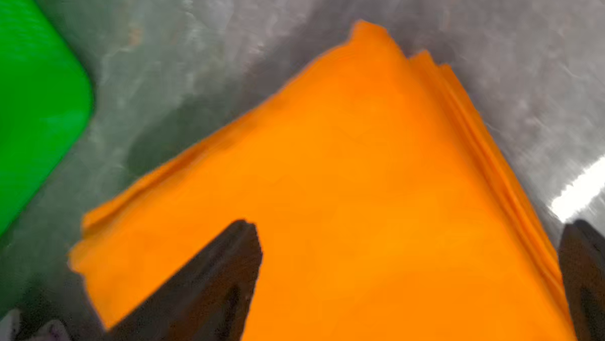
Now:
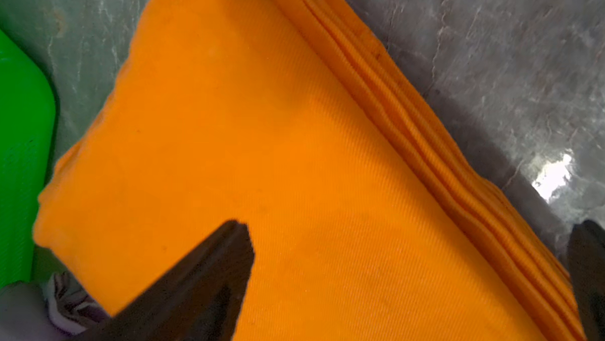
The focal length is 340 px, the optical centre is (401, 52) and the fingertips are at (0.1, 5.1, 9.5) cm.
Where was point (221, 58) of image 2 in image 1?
[379, 113]
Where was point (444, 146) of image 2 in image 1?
[531, 214]
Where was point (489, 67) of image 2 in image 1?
[563, 154]
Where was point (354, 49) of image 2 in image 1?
[472, 124]
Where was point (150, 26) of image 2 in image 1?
[314, 73]
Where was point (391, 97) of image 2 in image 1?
[496, 168]
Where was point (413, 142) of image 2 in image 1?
[513, 207]
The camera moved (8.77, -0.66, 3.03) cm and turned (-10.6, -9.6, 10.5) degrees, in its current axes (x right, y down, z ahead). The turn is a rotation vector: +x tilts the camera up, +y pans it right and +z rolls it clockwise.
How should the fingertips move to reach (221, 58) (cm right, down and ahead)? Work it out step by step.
Same point in image 1: (379, 113)
Lens distortion: small
Corrected for the turn = (379, 113) rotated by (10.6, 9.6, -10.5) degrees = (442, 48)
Disparity in x = 442 - 221 = 221 px
Pixels from centre = 442 - 401 = 41 px
Depth = (focal length · move right - pixels from centre · move ahead) / disparity = (340 · 8.77 - 41 · 3.03) / 221 = (2981.8 - 124.23) / 221 = 2857.57 / 221 = 12.9 cm
Right of the camera = (x - centre x) · depth / focal length = (221 - 401) · 12.9 / 340 = -6.8 cm
Down from the camera = (y - centre y) · depth / focal length = (58 - 52) · 12.9 / 340 = 0.2 cm
From the fingertips = (right, down, depth) - fingertips = (-6.8, 0.2, 12.9) - (0.1, 5.1, 9.5) = (-6.9, -4.9, 3.4) cm
Between the fingers? no
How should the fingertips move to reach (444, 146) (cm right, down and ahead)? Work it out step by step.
Same point in image 1: (531, 214)
Lens distortion: small
Corrected for the turn = (531, 214) rotated by (10.6, 9.6, -10.5) degrees = (614, 121)
Disparity in x = 614 - 444 = 170 px
Pixels from centre = 614 - 401 = 213 px
Depth = (focal length · move right - pixels from centre · move ahead) / disparity = (340 · 8.77 - 213 · 3.03) / 170 = (2981.8 - 645.39) / 170 = 2336.41 / 170 = 13.7 cm
Right of the camera ≈ 1.8 cm
Down from the camera ≈ 3.5 cm
From the fingertips = (right, down, depth) - fingertips = (1.8, 3.5, 13.7) - (0.1, 5.1, 9.5) = (1.7, -1.6, 4.2) cm
Between the fingers? no
